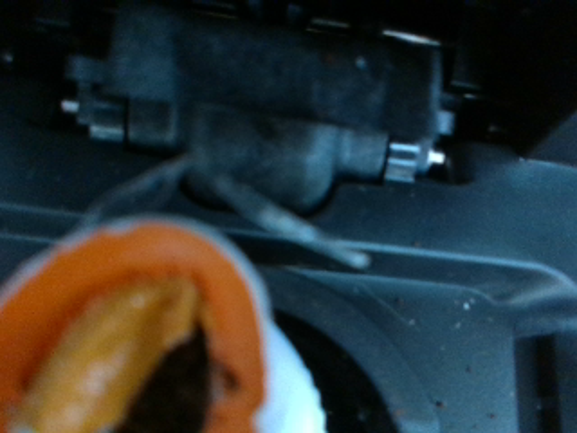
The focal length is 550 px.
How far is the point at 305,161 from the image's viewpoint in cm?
7.7

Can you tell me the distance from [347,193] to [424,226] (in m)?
0.01

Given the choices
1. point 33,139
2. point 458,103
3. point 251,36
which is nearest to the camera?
point 251,36

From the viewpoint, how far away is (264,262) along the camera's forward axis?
8.4cm

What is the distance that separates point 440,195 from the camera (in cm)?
8.4

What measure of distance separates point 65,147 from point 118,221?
0.51 inches

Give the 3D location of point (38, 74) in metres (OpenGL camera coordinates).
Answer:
(-0.039, 0.021, -0.084)

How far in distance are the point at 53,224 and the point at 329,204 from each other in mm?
39

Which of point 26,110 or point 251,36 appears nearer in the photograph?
point 251,36

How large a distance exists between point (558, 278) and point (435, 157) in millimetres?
26

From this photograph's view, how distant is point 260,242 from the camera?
0.261 feet

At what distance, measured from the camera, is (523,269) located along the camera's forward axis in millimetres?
83

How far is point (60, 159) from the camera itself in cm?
7.6

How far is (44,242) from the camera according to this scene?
8.1 centimetres

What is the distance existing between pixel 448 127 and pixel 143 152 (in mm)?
43

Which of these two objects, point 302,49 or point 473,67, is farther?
point 473,67

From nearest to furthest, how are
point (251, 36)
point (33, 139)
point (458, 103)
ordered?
point (251, 36) < point (33, 139) < point (458, 103)

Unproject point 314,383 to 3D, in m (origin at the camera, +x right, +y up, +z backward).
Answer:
(0.002, -0.024, -0.080)

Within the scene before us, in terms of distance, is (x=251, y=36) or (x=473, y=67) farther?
(x=473, y=67)

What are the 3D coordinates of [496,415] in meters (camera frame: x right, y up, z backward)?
(0.030, -0.030, -0.083)

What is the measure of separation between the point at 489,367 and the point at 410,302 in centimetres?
1.5

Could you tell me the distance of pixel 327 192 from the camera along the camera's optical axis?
0.08m

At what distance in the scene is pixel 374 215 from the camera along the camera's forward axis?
0.08 m
